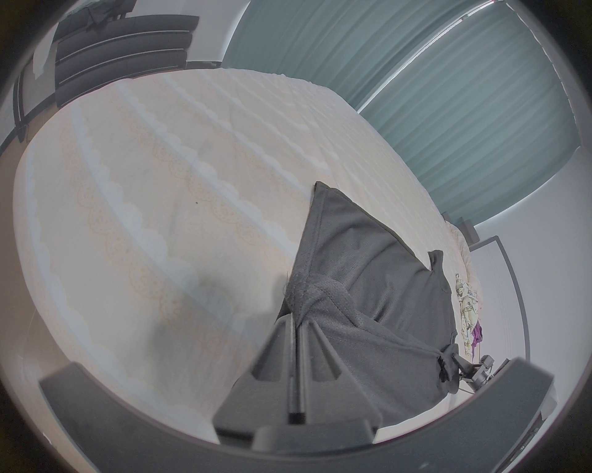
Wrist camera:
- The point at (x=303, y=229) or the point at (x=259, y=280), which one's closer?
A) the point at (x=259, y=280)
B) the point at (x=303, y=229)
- A) the point at (x=259, y=280)
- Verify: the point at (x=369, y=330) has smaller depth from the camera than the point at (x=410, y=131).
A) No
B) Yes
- B) Yes
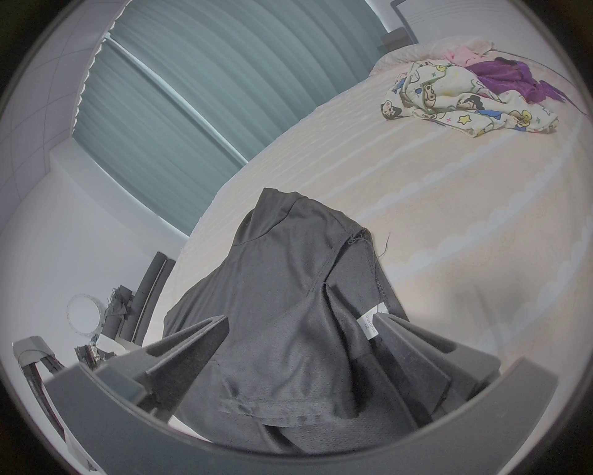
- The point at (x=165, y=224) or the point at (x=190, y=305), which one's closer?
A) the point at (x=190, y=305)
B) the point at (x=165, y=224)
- A) the point at (x=190, y=305)
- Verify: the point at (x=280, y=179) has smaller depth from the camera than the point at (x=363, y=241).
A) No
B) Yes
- A) No
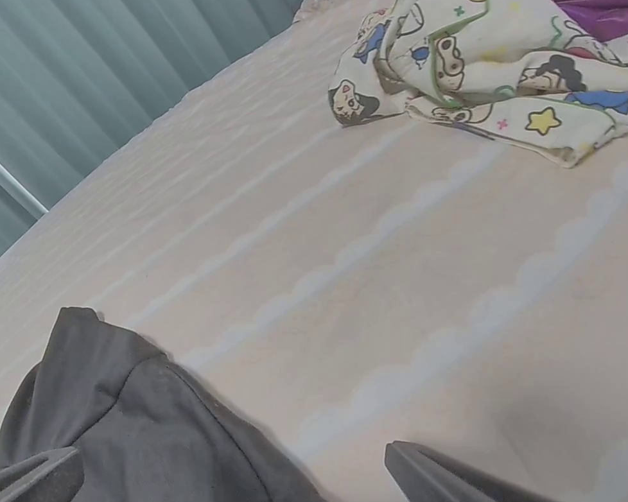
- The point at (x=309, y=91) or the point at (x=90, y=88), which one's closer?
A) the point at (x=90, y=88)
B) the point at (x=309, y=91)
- B) the point at (x=309, y=91)
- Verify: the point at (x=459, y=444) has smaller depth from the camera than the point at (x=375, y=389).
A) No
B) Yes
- B) Yes
